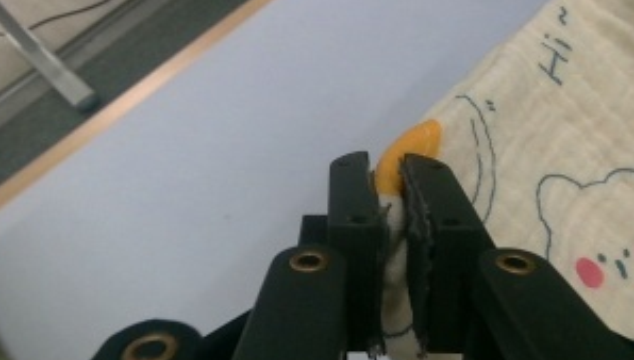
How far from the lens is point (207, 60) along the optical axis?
36.7 centimetres

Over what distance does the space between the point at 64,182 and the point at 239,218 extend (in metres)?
0.13

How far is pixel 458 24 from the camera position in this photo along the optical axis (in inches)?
13.18

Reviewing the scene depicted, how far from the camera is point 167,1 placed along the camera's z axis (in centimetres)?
161.2

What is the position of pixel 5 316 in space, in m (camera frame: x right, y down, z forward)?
(-0.179, 0.079, 0.276)

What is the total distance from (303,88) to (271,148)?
2.09 inches

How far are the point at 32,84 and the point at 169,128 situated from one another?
1.40 metres

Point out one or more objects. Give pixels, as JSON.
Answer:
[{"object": "cloth", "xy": [586, 150]}]

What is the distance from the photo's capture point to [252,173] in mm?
298

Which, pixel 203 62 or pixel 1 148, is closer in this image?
pixel 203 62

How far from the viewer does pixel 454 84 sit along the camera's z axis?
30.5 cm

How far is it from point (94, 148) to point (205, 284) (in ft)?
0.48

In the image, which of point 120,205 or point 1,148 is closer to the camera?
point 120,205

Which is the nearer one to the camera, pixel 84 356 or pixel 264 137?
pixel 84 356

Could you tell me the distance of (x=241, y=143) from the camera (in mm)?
313

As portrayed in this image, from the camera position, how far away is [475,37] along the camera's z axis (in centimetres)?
32.4

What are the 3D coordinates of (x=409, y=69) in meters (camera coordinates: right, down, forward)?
(0.065, -0.076, 0.320)

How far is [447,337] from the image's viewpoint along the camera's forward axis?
0.257 feet
